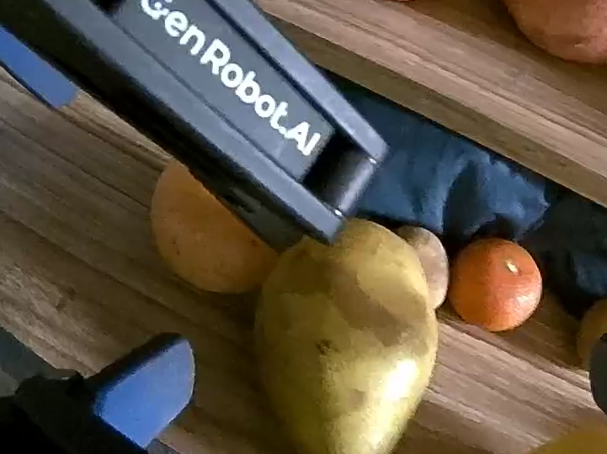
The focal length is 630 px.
further back: the green-yellow pear or the mandarin:
the mandarin
the orange fruit camera distance:
0.180 m
true width of the mandarin:
0.032 m
